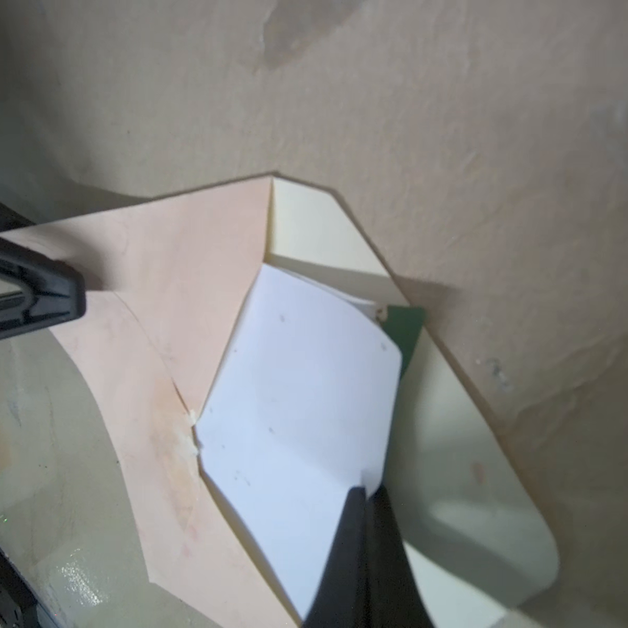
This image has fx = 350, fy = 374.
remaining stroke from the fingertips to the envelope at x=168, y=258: 5 cm
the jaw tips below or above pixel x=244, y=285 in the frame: below
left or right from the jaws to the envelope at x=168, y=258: left
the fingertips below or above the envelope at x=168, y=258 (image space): below
